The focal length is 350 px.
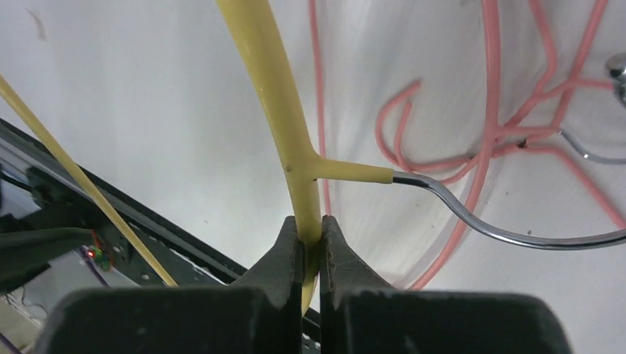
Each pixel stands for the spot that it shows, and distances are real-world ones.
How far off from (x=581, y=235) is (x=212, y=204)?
0.31 meters

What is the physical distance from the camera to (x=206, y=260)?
1.363ft

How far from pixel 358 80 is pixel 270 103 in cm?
16.8

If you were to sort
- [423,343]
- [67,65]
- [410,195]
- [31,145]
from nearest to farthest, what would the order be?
[423,343] < [410,195] < [67,65] < [31,145]

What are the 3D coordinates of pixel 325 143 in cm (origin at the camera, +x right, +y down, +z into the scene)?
(0.9, -2.6, 27.2)

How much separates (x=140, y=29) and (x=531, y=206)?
0.34 meters

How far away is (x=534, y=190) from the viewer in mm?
218

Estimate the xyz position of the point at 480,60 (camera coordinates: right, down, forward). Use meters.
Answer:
(0.097, -0.068, 0.202)

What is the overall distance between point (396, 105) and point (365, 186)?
0.226ft

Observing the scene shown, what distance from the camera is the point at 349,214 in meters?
0.29

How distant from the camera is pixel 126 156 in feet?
1.29

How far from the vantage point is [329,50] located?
239 mm

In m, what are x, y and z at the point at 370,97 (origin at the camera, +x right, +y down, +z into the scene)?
(0.039, -0.055, 0.240)

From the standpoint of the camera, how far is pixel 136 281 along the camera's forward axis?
0.50 m

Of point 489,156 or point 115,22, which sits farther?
point 115,22

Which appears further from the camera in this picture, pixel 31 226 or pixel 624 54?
pixel 31 226

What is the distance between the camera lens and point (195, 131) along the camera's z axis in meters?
0.33

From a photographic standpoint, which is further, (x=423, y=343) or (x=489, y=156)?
(x=489, y=156)

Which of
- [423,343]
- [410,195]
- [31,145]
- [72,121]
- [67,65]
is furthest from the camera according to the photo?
[31,145]

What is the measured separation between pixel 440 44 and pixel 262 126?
0.488 feet

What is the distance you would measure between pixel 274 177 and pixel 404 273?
139 millimetres

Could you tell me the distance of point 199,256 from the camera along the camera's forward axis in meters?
0.42

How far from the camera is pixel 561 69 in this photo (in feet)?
0.61
